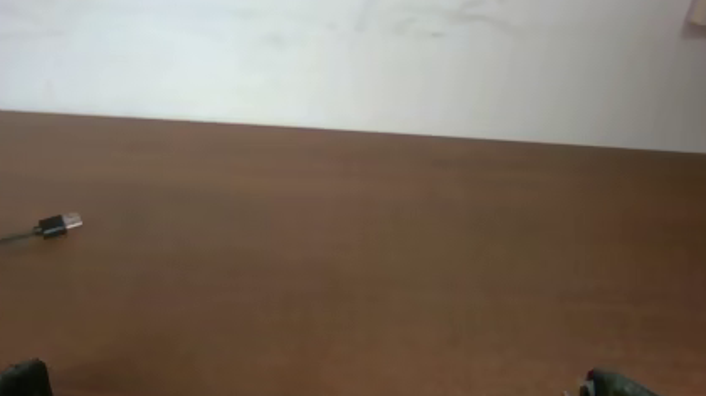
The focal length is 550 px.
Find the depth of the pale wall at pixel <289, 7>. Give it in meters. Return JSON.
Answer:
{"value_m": 0.561}
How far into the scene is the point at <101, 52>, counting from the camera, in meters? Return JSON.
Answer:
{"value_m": 0.584}
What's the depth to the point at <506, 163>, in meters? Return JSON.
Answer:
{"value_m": 0.579}
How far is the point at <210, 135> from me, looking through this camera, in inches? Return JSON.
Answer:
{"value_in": 23.2}
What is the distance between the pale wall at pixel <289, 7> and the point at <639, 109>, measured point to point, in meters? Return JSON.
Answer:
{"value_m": 0.396}
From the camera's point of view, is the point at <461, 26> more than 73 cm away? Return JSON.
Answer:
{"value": false}
